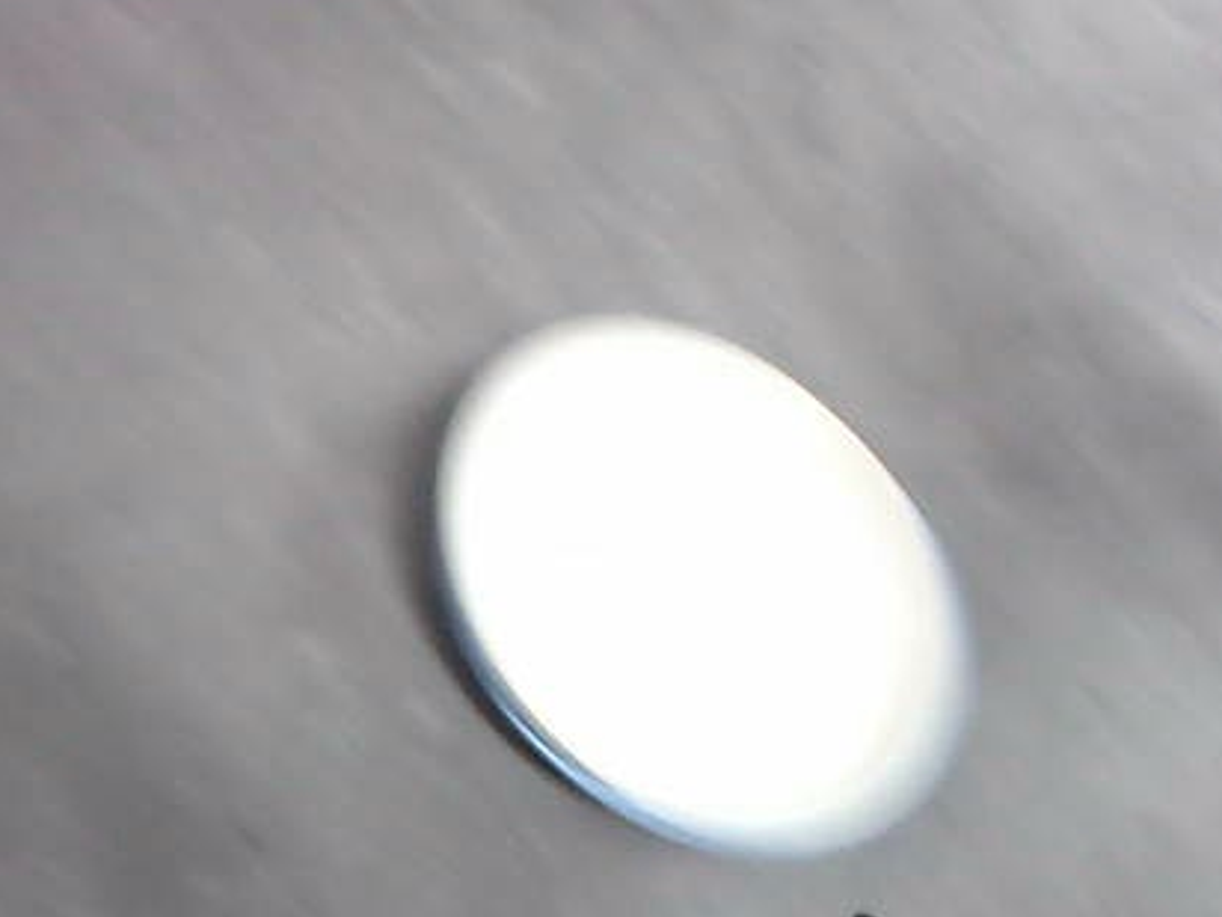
How wide must the gripper open to fit around the white plate seen at (701, 595) (inches)? Digits only. 8.8
How far does the white plate seen at (701, 595) lie from the point of view of this shot (inches)? Digits only. 19.8
